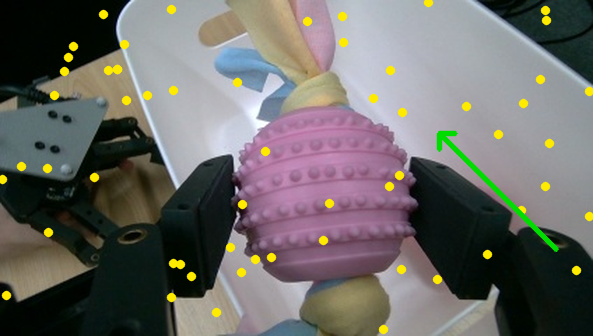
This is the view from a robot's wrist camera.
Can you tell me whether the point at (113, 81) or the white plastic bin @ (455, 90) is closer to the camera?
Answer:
The white plastic bin @ (455, 90).
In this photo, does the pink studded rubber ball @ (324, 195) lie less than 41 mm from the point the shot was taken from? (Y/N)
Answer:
N.
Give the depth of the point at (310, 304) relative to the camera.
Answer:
80 mm.
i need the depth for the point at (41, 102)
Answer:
194 mm.
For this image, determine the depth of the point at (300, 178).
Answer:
76 mm.
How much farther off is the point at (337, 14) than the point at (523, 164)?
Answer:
86 mm.
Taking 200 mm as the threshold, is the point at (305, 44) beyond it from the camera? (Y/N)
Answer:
N.
